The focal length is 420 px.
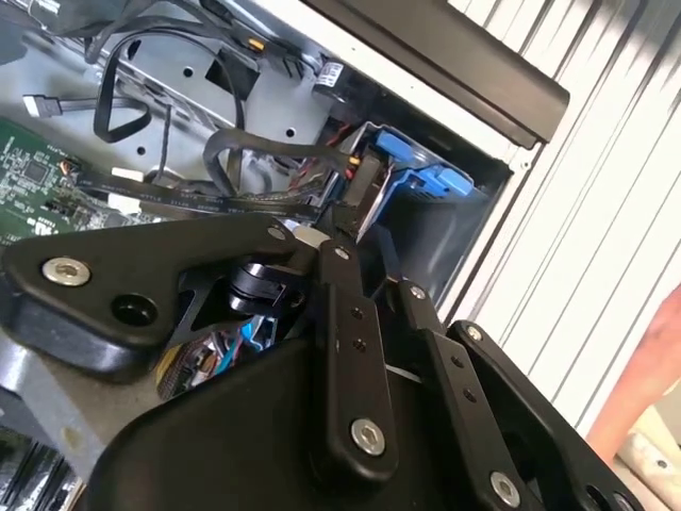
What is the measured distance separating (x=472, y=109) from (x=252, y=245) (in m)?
0.121

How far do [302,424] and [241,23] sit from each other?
203 mm

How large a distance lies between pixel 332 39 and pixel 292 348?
12.9cm

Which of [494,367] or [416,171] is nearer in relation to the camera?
[494,367]

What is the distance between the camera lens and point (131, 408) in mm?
63

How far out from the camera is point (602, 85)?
0.376 m

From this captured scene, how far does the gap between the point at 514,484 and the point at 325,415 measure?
3.3 centimetres

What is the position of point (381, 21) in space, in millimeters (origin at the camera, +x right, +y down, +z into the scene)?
(17, -92, 165)

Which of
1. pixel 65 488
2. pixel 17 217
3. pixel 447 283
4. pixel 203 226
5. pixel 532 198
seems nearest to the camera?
pixel 203 226

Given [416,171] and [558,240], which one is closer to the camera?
[416,171]

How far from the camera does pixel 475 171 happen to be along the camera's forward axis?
0.196m

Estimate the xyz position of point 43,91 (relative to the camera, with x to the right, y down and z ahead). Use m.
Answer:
(-0.202, -0.112, 0.284)

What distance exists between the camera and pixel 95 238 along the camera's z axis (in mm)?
78

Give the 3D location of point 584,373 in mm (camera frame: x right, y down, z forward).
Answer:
(243, 117, 413)

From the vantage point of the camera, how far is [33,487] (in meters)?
0.302

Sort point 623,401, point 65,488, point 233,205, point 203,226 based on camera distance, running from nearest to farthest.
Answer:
1. point 203,226
2. point 233,205
3. point 65,488
4. point 623,401

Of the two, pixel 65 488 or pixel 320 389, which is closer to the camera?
pixel 320 389

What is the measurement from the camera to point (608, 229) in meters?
0.396

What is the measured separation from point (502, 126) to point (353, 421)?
0.157m

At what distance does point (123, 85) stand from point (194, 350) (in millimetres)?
191

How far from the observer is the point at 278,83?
0.747 feet

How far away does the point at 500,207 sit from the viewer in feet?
0.615

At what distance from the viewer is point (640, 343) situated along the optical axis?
1.379ft
